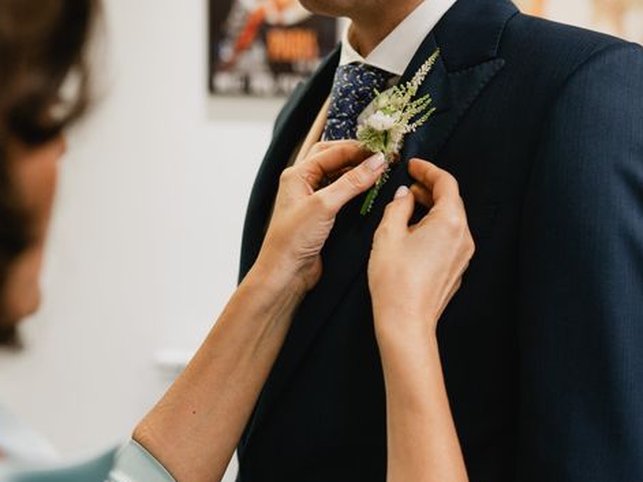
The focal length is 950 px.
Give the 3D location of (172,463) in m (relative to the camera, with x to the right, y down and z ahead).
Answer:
(-0.19, 0.29, 1.23)

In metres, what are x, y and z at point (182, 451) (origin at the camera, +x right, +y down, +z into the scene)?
(-0.18, 0.27, 1.23)

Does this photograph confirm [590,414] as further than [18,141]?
Yes

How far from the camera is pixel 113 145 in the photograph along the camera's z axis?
114 inches

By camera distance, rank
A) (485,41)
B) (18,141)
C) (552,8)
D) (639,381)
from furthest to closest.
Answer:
1. (552,8)
2. (485,41)
3. (639,381)
4. (18,141)

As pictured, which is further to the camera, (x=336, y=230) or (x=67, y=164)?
(x=67, y=164)

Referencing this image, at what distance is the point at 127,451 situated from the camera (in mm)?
1233

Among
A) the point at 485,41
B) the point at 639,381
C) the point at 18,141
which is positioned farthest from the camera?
the point at 485,41

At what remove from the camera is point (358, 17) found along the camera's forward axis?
1.26 m

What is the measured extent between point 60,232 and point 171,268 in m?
0.34

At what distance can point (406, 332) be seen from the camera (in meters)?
0.97

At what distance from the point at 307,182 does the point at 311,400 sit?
0.89 feet

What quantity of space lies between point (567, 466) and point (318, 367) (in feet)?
1.06

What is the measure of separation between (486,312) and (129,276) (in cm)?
201

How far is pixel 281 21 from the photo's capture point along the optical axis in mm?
2788

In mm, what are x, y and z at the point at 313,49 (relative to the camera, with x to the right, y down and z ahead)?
(-24, -570, 2808)

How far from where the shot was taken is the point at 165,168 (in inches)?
113

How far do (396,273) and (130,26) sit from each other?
206 centimetres

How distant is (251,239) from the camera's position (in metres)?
1.38

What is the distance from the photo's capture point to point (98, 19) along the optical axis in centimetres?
66

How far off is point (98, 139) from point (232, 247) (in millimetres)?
521

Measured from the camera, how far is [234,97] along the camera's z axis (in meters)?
2.83
